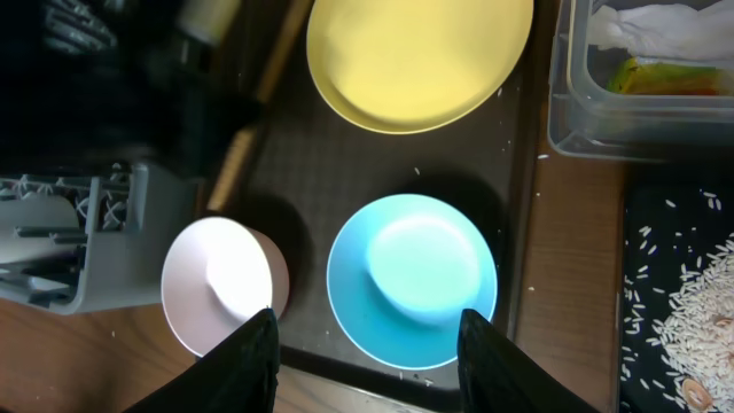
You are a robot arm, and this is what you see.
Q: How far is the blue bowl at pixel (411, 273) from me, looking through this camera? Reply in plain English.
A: The depth is 0.302 metres.
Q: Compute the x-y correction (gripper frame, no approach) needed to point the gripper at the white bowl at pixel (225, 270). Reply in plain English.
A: Go 0.135 metres left and 0.136 metres down.
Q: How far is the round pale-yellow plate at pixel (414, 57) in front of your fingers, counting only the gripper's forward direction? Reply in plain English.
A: 0.265 metres forward.
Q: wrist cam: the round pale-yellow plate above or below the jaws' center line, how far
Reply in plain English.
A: Moving 0.054 metres up aligns it.
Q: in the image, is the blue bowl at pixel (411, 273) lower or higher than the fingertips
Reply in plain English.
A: In the image, the blue bowl at pixel (411, 273) appears higher than the fingertips.
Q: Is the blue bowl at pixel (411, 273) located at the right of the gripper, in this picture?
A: Yes
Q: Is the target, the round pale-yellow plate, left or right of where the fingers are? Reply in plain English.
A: The answer is right.
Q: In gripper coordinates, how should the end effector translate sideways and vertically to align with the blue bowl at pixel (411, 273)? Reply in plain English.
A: Shift 0.037 metres right and 0.105 metres down.
